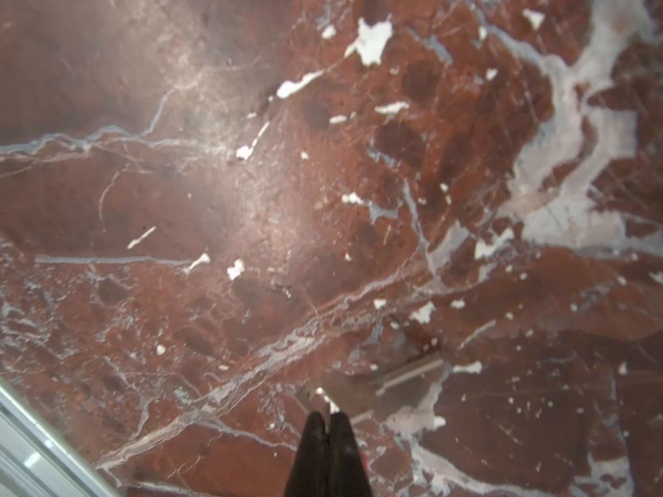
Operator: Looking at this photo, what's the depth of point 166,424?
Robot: About 0.17 metres.
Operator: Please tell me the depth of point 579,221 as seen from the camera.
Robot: I'd estimate 0.10 metres.
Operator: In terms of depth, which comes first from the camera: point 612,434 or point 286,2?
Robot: Point 286,2 is in front.
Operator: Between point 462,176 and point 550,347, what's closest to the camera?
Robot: I'd say point 462,176.
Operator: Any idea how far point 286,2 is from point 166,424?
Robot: About 0.18 metres apart.
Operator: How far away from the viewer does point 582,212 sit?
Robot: Approximately 0.10 metres.
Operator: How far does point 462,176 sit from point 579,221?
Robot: Looks like 0.04 metres.
